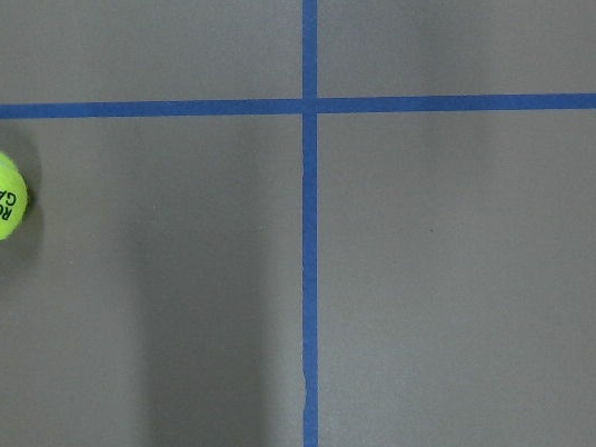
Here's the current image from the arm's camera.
point (x=80, y=353) depth from viewpoint	36.4 cm
viewer distance to point (x=58, y=366)	36.5 cm
3D dist point (x=590, y=215) to point (x=127, y=289)	31.9 cm
depth to point (x=351, y=7)	34.3 cm
point (x=127, y=289) observed depth	36.0 cm
